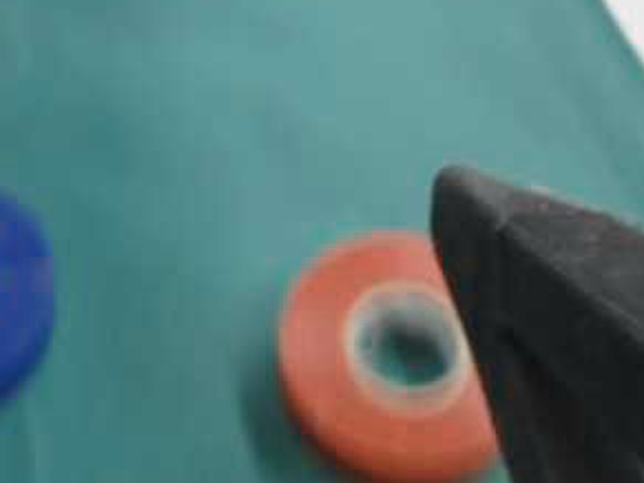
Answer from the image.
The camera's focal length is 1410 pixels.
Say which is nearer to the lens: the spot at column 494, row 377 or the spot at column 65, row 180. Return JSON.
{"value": "spot at column 494, row 377"}
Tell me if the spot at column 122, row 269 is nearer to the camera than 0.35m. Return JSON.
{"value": false}
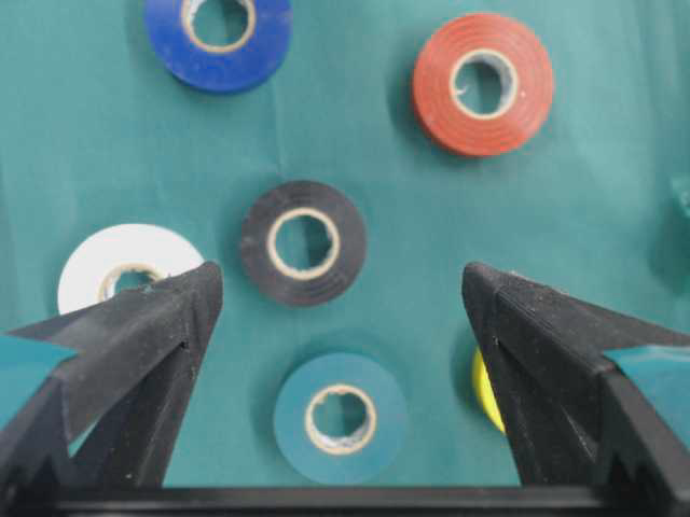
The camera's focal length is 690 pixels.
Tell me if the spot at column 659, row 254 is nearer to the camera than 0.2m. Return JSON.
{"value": false}
